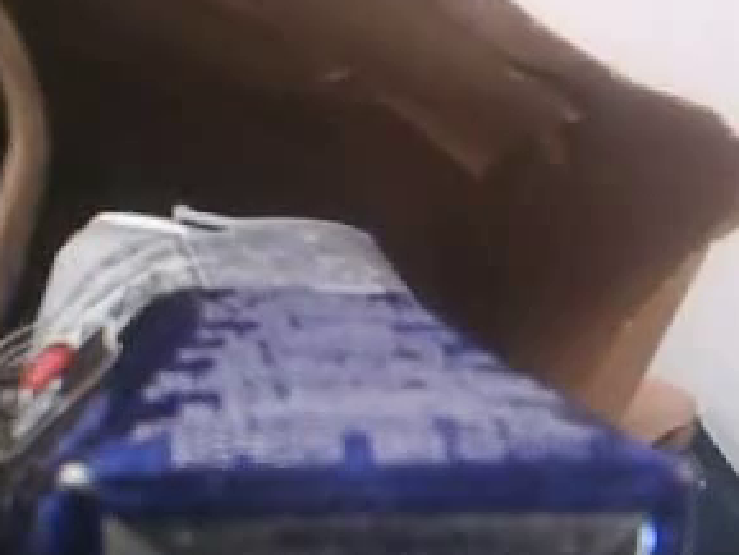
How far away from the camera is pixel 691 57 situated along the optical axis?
1.561 feet

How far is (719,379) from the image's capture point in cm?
45.2

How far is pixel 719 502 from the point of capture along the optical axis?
42.4 centimetres

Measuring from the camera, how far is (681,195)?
0.512 feet

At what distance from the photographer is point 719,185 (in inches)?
5.95
